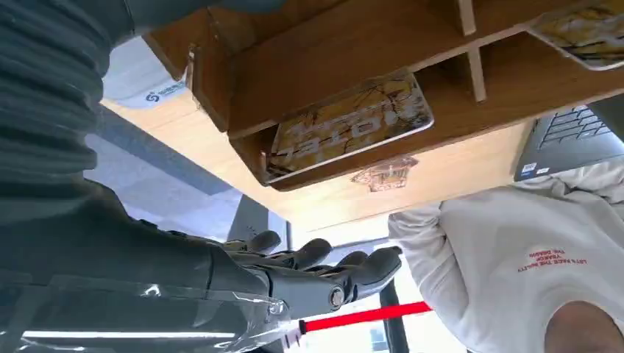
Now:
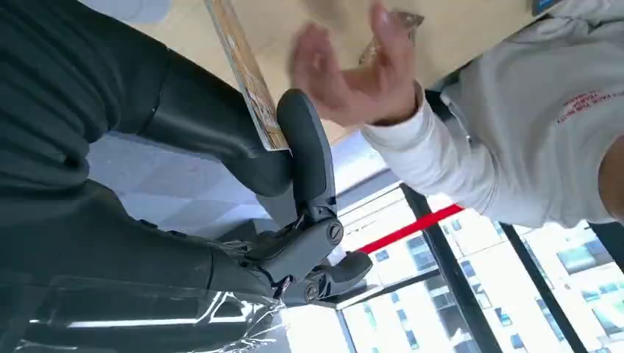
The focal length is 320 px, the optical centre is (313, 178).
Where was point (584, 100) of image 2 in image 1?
[547, 257]
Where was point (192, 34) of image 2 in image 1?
[207, 132]
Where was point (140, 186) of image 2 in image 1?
[118, 193]
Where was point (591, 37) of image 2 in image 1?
[567, 198]
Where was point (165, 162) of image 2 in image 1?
[152, 177]
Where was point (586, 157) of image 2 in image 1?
[541, 312]
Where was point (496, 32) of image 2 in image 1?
[479, 184]
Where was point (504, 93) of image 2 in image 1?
[480, 225]
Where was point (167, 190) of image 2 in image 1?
[143, 204]
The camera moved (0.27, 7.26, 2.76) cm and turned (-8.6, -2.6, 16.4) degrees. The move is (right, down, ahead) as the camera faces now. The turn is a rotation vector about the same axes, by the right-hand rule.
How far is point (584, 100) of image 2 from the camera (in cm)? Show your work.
In image 1: (547, 257)
Lens distortion: small
With the camera's turn undone = (547, 257) rotated by (8.6, 2.6, -16.4) degrees = (574, 138)
Shift in y = 138 - 100 = 38 px
Pixels from centre = 138 - 178 = -40 px
Depth = (focal length * move down - pixels from centre * move ahead) / shift = (320 * 7.26 - (-40) * 2.76) / 38 = (2323.2 - (-110.4)) / 38 = 2433.6 / 38 = 64.0 cm
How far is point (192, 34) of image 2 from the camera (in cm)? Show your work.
In image 1: (207, 132)
Lens distortion: small
With the camera's turn undone = (207, 132) rotated by (8.6, 2.6, -16.4) degrees = (205, 114)
Shift in y = 114 - 34 = 80 px
Pixels from centre = 114 - 178 = -64 px
Depth = (focal length * move down - pixels from centre * move ahead) / shift = (320 * 7.26 - (-64) * 2.76) / 80 = (2323.2 - (-176.64)) / 80 = 2499.84 / 80 = 31.2 cm
